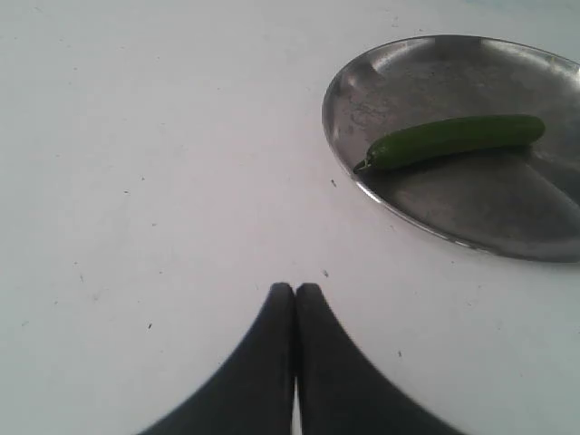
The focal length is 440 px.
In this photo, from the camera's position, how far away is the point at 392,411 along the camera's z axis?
0.209 feet

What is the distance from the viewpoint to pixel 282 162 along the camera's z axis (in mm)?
279

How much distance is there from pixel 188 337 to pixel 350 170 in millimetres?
138

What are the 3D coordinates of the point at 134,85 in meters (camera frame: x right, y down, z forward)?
(-0.113, -0.082, 0.330)

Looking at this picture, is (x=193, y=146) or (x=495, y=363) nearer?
(x=495, y=363)

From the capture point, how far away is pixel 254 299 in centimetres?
20.8

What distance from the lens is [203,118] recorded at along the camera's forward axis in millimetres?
307

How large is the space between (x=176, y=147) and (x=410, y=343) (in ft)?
0.589

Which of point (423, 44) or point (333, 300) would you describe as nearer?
point (333, 300)

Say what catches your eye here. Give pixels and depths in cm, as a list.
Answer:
- green chilli pepper [453, 141]: 27.0 cm
- steel plate [434, 64]: 36.6 cm

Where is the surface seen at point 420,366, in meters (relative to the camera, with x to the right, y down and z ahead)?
(0.056, 0.072, 0.190)

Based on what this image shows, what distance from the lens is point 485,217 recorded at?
10.09 inches

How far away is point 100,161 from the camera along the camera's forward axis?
10.60 inches

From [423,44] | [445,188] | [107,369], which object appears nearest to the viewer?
[107,369]

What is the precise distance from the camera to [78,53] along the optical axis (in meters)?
0.357

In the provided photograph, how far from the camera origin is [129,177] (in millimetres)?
261

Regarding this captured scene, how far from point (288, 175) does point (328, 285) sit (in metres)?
0.082

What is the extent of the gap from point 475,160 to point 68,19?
36.1 cm
